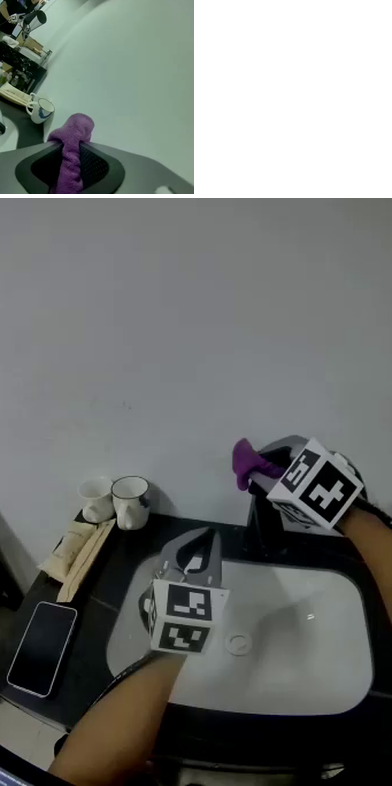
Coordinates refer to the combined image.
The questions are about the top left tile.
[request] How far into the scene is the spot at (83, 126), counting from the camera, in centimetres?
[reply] The spot at (83, 126) sits about 10.8cm away.
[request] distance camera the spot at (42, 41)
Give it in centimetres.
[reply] 136.7cm.
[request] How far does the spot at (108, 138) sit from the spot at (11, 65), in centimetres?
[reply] Around 89.6cm, point to point.
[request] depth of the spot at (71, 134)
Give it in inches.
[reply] That's 3.7in.
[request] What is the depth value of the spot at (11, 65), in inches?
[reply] It's 17.6in away.
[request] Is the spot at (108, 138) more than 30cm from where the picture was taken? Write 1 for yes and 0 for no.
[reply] 0
